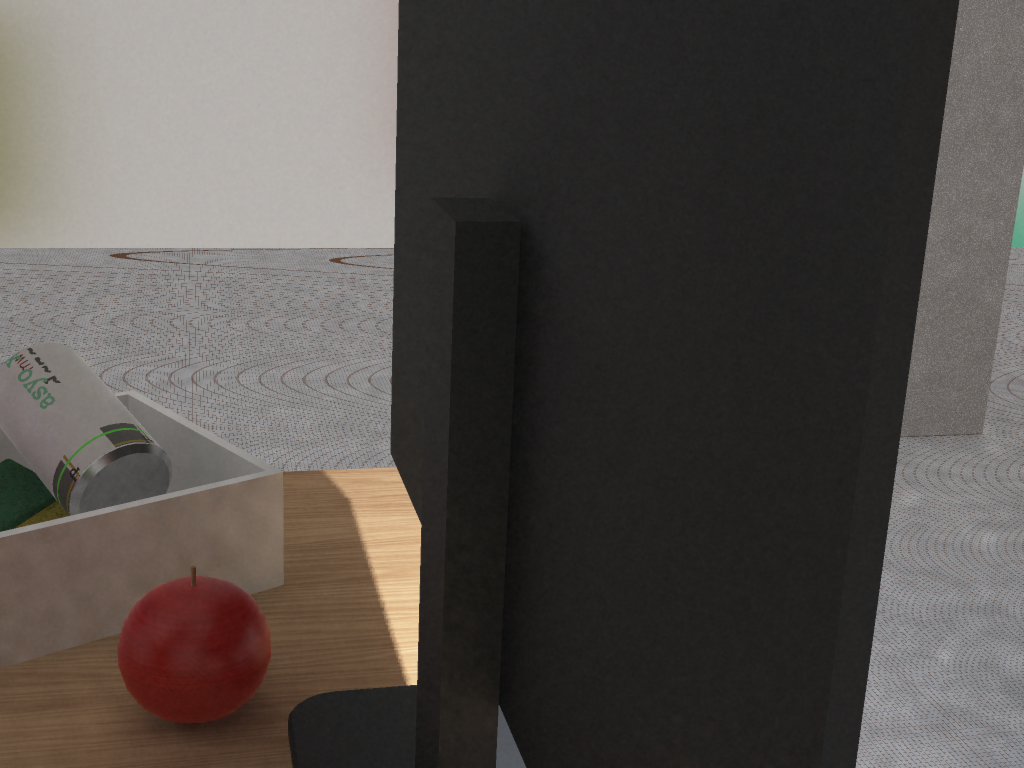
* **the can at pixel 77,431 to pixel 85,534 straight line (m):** 0.08
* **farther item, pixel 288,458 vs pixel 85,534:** pixel 288,458
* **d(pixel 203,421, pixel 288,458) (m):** 0.33
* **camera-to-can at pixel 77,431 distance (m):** 0.78
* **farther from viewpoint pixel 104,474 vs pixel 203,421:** pixel 203,421
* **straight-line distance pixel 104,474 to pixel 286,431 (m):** 2.40
